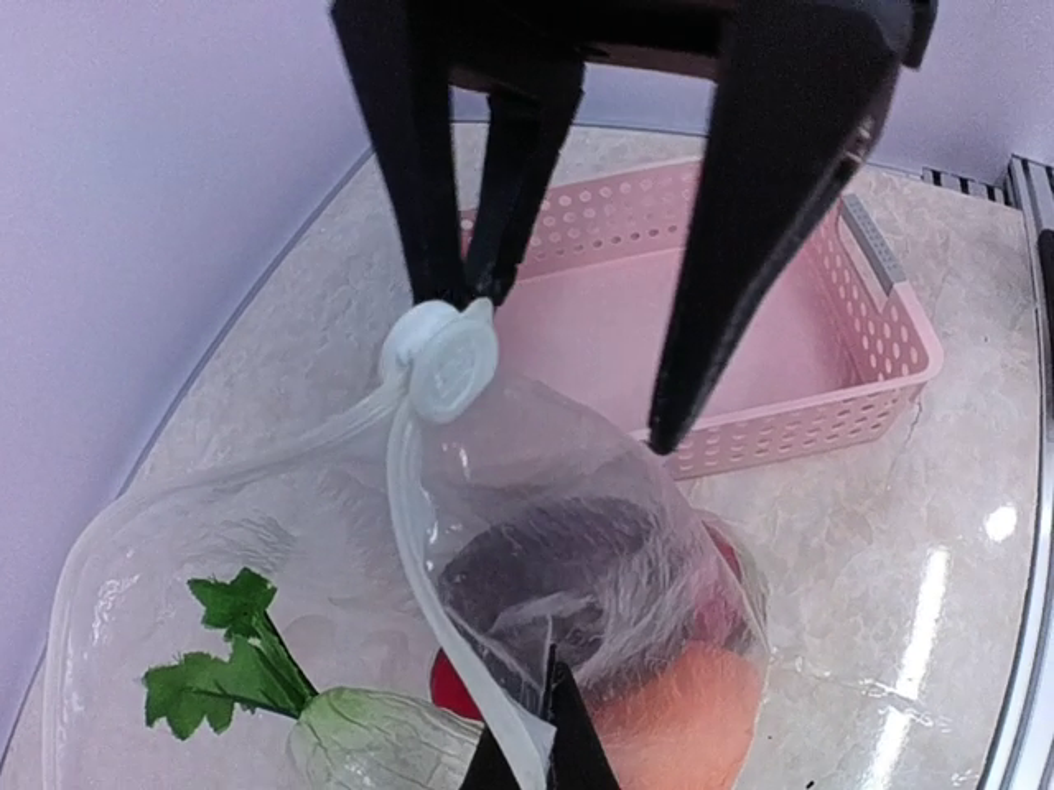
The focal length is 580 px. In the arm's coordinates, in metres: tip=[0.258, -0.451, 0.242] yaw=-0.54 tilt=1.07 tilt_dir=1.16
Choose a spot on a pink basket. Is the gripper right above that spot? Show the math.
Pink basket: at (791, 413)
Where the gripper would land: (637, 721)
Offset right in the picture ~ 0.097 m
Offset up in the picture ~ 0.132 m
Picture right, in the arm's axes = (cos(yaw), sin(yaw)) = (cos(-0.54), sin(-0.54)) = (0.858, -0.514)
Picture up, in the arm's axes = (-sin(yaw), cos(yaw)) = (0.514, 0.858)
Move = offset right * picture right + offset up * picture up = 0.097 * (0.858, -0.514) + 0.132 * (0.514, 0.858) = (0.151, 0.063) m
Target = tip + move = (0.258, -0.451) + (0.151, 0.063) = (0.409, -0.388) m
Length of the move = sqrt(0.151**2 + 0.063**2) = 0.164 m
Lined up (within 0.02 m)? 0.164 >= 0.02, so no
